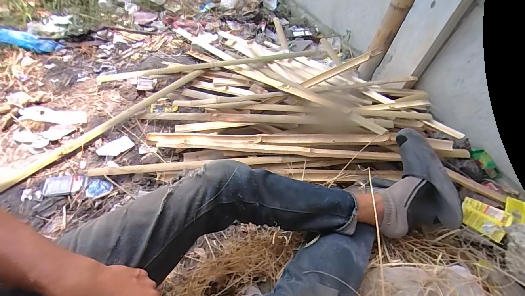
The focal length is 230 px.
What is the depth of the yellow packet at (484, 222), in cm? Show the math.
Endpoints: (464, 199), (510, 225)
True size ≈ 17.1 cm
Size in pixels = √((510 − 464)² + (225 − 199)²) = 53 px
Distance = focal length × true size ÷ size in pixels = 230 × 17.1 ÷ 53 = 74.2 cm
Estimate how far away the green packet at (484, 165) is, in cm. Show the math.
Endpoints: (473, 149), (498, 177)
True size ≈ 13.9 cm
Size in pixels = √((498 − 473)² + (177 − 149)²) = 38 px
Distance = focal length × true size ÷ size in pixels = 230 × 13.9 ÷ 38 = 84.1 cm
